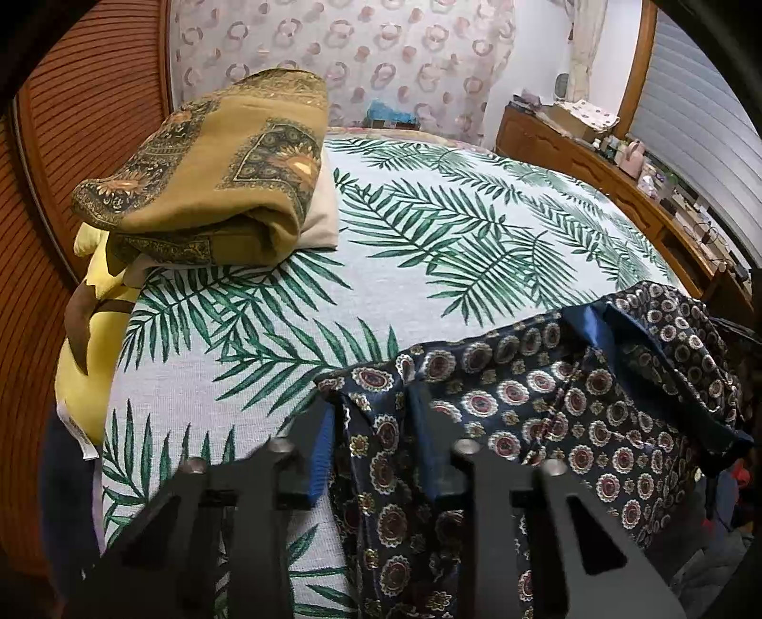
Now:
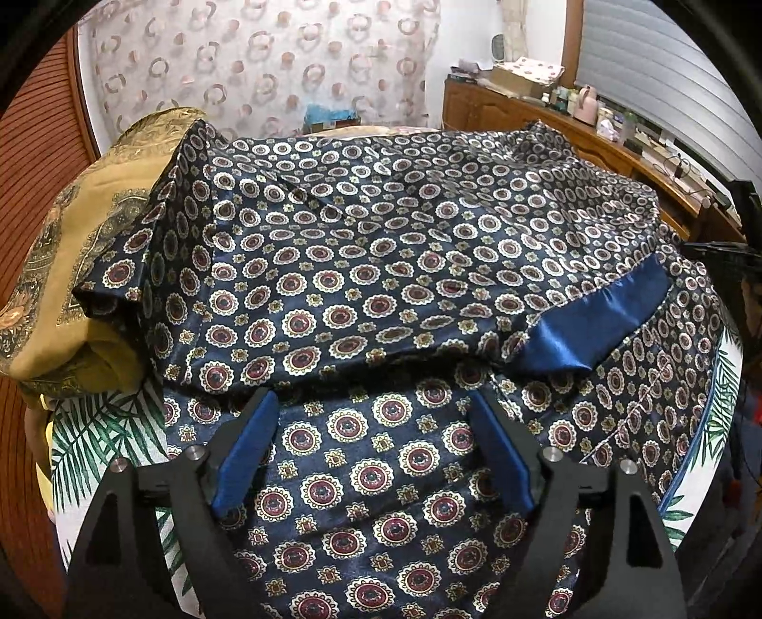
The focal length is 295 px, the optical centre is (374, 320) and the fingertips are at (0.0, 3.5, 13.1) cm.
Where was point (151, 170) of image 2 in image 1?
[298, 112]
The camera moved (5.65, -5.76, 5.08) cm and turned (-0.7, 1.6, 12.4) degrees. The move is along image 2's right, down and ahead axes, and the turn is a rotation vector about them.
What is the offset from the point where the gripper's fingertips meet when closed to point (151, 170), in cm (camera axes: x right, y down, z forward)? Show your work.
Match in image 1: (298, 112)
Lens distortion: too large to triangulate
Estimated depth ≈ 15.5 cm
Right of the camera ≈ -17.1 cm
Down from the camera ≈ -11.5 cm
Offset = (right, down, depth) − fingertips = (-17.1, -11.5, 15.5) − (0.0, 3.5, 13.1) = (-17.1, -15.0, 2.4) cm
Between the fingers? no
